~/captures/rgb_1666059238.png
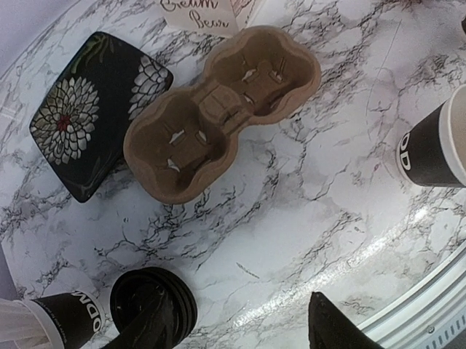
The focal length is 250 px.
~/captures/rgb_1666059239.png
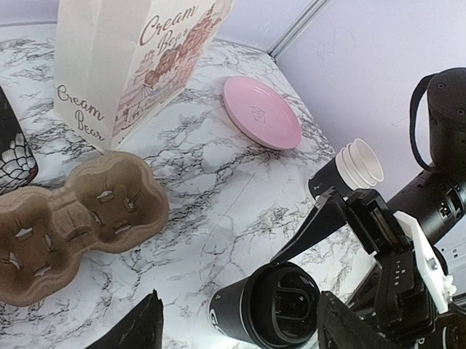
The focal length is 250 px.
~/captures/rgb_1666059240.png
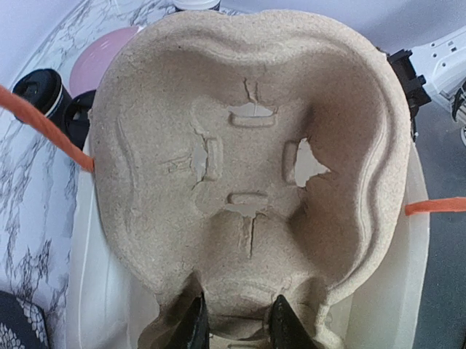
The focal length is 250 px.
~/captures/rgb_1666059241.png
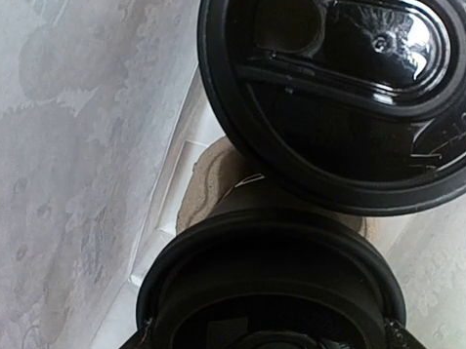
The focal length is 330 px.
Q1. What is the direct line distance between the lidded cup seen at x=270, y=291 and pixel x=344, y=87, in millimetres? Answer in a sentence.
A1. Measured in 3D, the distance from the lidded cup seen at x=270, y=291 to pixel x=344, y=87 is 52 millimeters.

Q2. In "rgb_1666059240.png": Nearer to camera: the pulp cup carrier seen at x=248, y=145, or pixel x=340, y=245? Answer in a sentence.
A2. Checking the pulp cup carrier seen at x=248, y=145 against pixel x=340, y=245, the one with less depth is pixel x=340, y=245.

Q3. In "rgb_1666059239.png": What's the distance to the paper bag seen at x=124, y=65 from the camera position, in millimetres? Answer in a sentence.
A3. The depth at the paper bag seen at x=124, y=65 is 183 millimeters.

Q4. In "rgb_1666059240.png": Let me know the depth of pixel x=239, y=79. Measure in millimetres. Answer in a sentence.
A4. Relative to the camera, pixel x=239, y=79 sits at a depth of 72 millimeters.

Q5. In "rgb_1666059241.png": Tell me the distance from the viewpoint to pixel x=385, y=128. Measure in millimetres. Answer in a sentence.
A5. The estimated depth of pixel x=385, y=128 from the camera is 76 millimeters.

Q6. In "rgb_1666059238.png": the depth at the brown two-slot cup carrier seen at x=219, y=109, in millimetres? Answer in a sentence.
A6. The camera is separated from the brown two-slot cup carrier seen at x=219, y=109 by 222 millimeters.

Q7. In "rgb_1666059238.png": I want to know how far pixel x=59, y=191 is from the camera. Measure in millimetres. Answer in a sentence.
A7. By my estimate, pixel x=59, y=191 is 289 millimeters from the camera.

